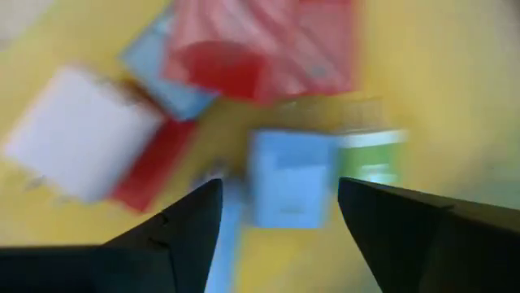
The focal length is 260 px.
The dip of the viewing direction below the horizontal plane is 76 degrees.
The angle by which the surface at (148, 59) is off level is 14 degrees.
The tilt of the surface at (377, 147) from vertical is 85 degrees.
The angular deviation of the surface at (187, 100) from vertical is 69 degrees.
